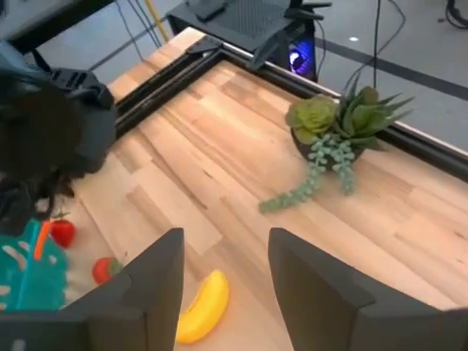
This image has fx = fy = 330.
- If something struck the leafy plant at (x=310, y=113) on its right as seen in the photo, would the leafy plant at (x=310, y=113) move toward the middle or the edge of the frame?
[A] the edge [B] the middle
- B
- Which edge of the image, left or right, should be trimmed inward to remove the banana at (x=199, y=319) while keeping the leafy plant at (x=310, y=113)?
[A] left [B] right
- A
